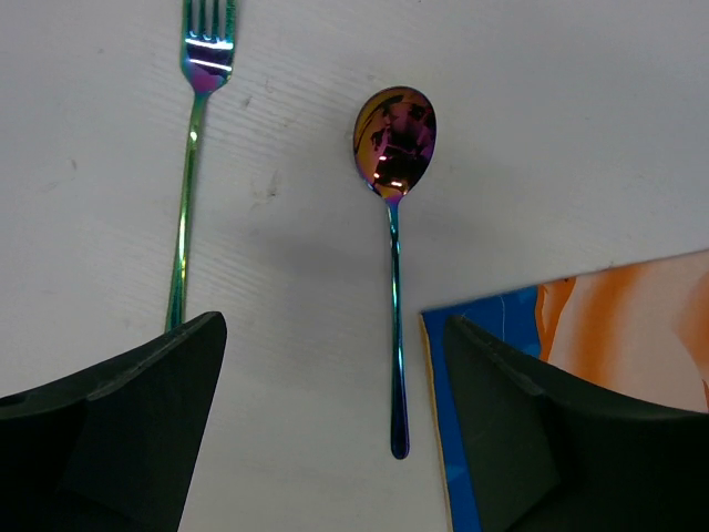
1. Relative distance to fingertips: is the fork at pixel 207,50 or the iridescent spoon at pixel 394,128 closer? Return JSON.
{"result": "iridescent spoon"}
